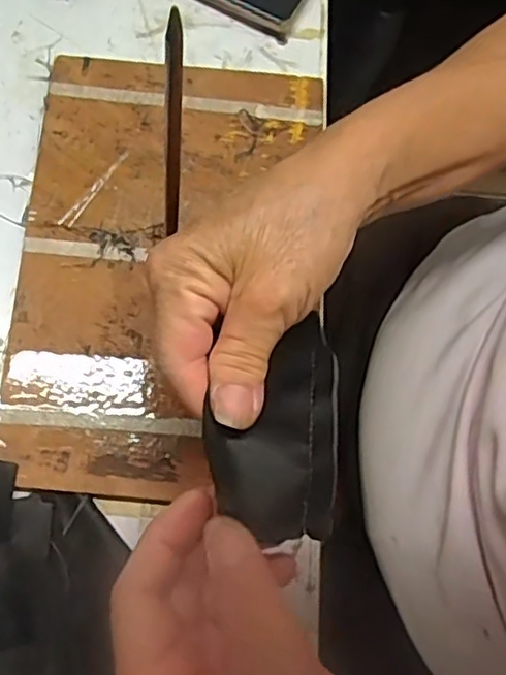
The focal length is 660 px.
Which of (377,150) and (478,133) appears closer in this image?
(377,150)

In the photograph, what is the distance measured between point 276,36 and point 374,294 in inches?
7.38

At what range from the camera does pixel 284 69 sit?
0.447m

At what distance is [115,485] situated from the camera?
0.353 m

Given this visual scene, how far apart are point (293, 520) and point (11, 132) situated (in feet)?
1.020

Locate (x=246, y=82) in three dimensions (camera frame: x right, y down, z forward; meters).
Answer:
(-0.005, -0.168, 0.427)

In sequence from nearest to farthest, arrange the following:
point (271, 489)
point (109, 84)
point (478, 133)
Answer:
point (271, 489) → point (478, 133) → point (109, 84)

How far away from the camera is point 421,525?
364mm

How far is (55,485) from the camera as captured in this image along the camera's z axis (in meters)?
0.348

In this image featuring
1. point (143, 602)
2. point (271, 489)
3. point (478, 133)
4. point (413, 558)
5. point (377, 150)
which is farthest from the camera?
point (413, 558)

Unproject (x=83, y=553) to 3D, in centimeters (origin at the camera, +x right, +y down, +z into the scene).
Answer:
(-9.0, 11.2, 34.2)

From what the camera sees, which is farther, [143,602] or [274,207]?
[274,207]

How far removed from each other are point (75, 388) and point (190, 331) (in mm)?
149

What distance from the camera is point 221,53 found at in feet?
1.442

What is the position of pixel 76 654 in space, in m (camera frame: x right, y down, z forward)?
(-0.087, 0.155, 0.324)

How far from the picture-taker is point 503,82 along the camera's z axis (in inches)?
11.40

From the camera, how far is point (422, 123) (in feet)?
0.882

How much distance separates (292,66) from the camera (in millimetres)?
448

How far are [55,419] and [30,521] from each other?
0.180 feet

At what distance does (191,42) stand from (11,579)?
34.9 cm

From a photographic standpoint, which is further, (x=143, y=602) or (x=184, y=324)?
(x=184, y=324)

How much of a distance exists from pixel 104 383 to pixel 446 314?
7.47 inches

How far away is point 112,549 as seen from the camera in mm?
345
